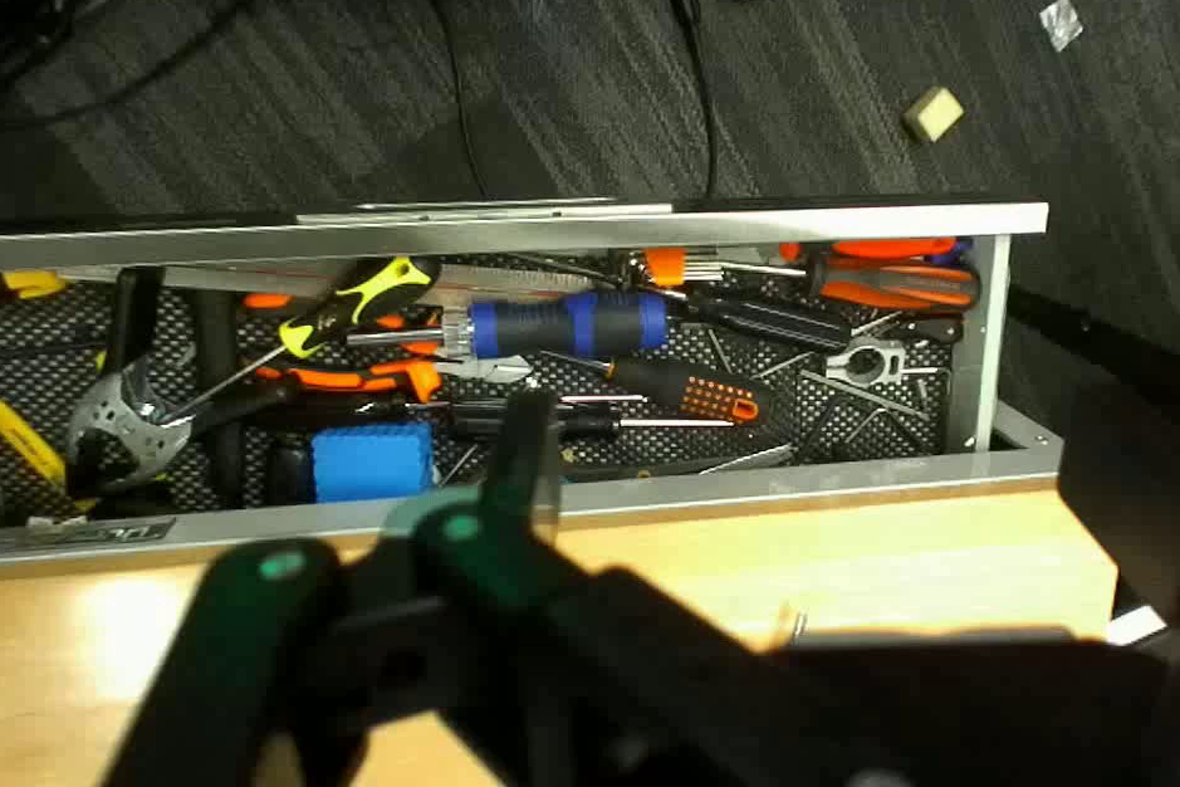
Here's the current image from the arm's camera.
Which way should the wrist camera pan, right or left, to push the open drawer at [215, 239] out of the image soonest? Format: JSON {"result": "right"}
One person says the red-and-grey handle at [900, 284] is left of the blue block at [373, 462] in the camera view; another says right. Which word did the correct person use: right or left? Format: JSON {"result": "right"}
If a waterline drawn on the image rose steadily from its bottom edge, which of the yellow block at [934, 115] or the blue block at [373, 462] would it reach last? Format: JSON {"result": "the yellow block"}
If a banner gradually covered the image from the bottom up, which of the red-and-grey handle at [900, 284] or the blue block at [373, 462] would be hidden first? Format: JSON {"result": "the blue block"}
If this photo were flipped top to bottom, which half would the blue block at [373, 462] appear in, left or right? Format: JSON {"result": "left"}
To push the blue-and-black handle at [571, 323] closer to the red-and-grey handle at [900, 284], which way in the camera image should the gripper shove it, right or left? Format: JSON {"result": "right"}
